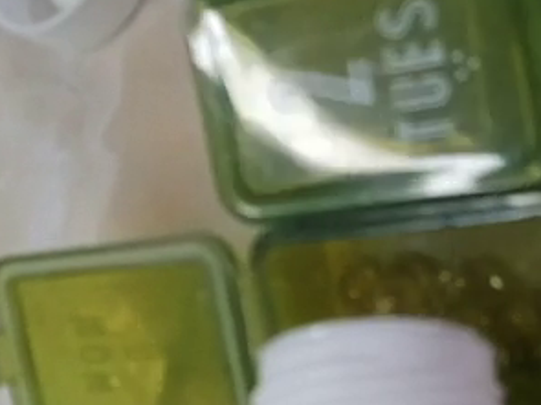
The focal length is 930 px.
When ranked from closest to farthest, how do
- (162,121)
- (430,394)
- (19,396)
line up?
(430,394), (19,396), (162,121)

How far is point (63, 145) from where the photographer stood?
0.165m

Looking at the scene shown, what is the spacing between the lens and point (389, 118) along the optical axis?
9.7 cm

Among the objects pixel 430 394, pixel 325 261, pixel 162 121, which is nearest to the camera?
pixel 430 394

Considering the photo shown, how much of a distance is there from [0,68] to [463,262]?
111 mm

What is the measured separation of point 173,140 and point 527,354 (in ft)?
0.244

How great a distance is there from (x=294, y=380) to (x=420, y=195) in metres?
0.025

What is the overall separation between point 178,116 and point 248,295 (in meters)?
0.049

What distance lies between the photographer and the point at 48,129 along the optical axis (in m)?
0.167

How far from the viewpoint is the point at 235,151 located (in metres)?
0.106

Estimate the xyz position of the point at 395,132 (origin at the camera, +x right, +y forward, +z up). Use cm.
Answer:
(1.3, 9.7, 0.7)

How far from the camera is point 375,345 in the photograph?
8.4cm

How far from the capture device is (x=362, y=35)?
97 millimetres

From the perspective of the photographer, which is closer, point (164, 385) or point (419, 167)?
point (419, 167)

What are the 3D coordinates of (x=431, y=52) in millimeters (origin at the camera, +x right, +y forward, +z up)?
(16, 94, 15)

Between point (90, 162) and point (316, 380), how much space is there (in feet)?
0.287

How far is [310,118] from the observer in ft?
0.332

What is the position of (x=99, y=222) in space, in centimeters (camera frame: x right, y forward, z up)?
(-2.9, 15.7, -0.3)

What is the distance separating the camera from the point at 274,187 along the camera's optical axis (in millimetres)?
105

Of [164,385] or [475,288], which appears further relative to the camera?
[164,385]

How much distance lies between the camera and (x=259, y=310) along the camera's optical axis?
11.1cm
